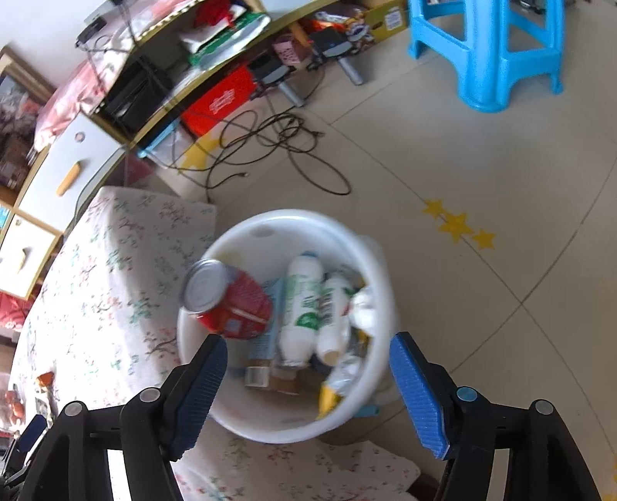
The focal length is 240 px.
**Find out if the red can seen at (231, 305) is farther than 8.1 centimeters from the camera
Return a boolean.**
True

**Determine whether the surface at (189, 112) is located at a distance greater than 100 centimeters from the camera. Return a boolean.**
False

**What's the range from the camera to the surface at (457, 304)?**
I'd estimate 34.1 centimeters.

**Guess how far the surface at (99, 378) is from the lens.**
Around 22.2 centimeters.

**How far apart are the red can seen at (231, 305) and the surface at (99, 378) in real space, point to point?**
Straight line: 23.4 centimeters.

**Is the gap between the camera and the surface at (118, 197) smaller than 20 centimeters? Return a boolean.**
False

